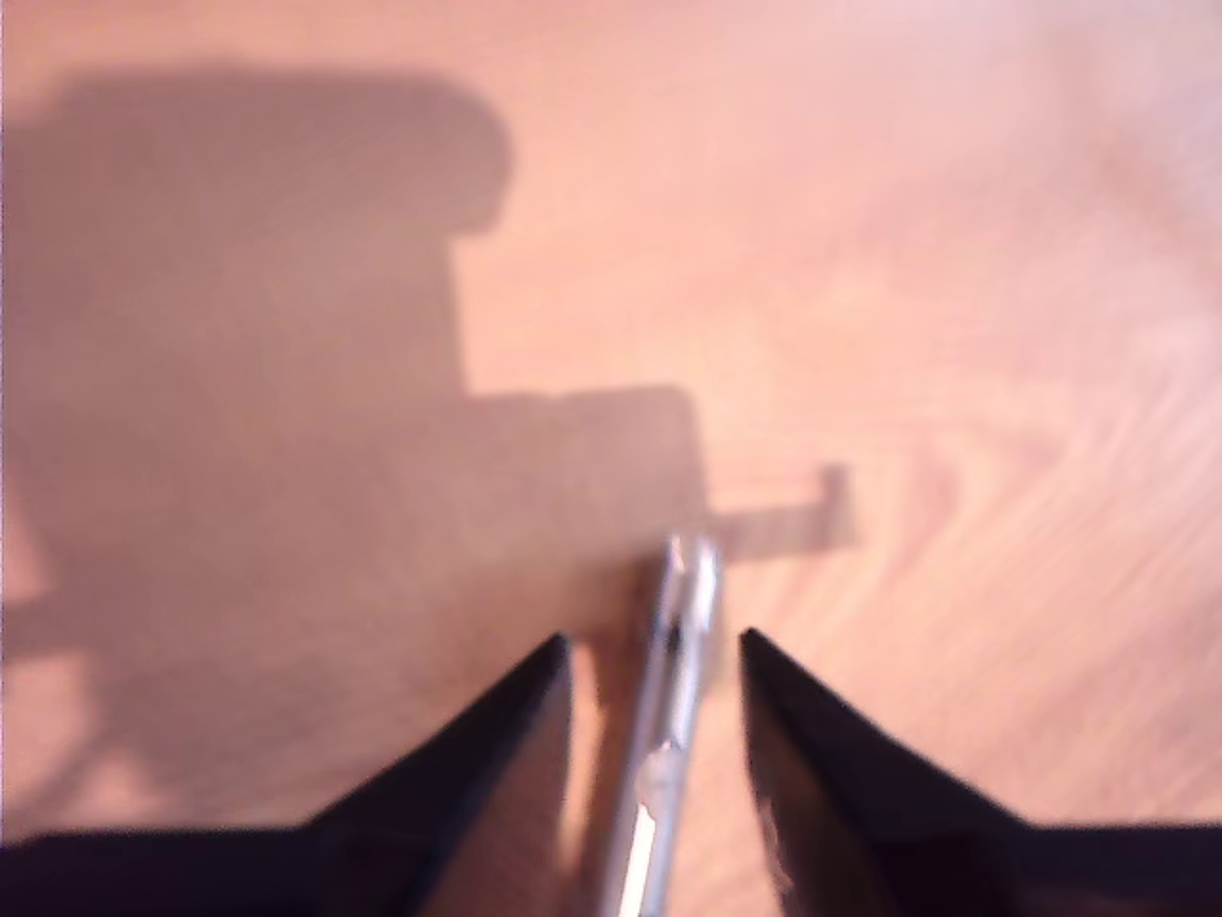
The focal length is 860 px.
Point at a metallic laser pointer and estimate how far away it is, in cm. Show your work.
Position in the image: (680, 629)
Edges: (634, 724), (692, 734)
Size in pixels = √((692 − 634)² + (734 − 724)²) = 59 px
Actual size ≈ 1.3 cm
Depth = focal length × actual size / size in pixels = 860 × 1.3 / 59 = 18.9 cm
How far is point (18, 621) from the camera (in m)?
0.167
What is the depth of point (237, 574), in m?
0.175
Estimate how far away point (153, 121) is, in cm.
17.5
